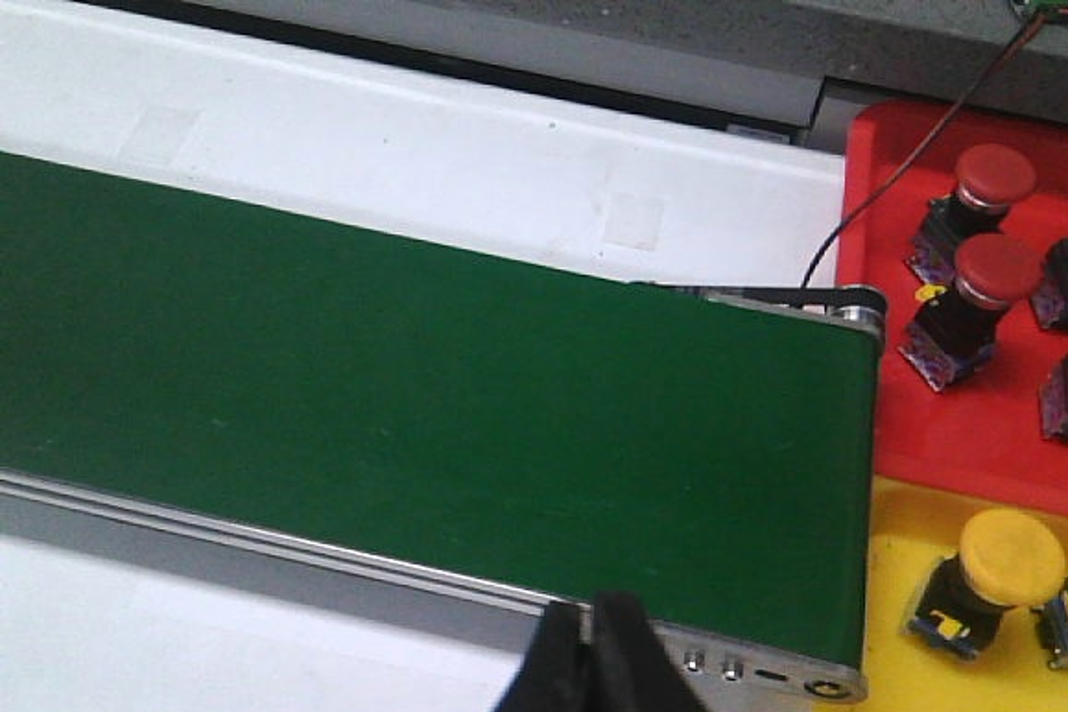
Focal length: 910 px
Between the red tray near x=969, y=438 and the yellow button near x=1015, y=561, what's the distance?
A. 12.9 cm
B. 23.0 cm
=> A
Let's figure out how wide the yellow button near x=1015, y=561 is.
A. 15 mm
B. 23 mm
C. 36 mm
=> C
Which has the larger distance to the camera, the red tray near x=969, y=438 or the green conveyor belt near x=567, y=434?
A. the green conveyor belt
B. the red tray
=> B
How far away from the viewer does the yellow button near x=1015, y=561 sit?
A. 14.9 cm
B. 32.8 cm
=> B
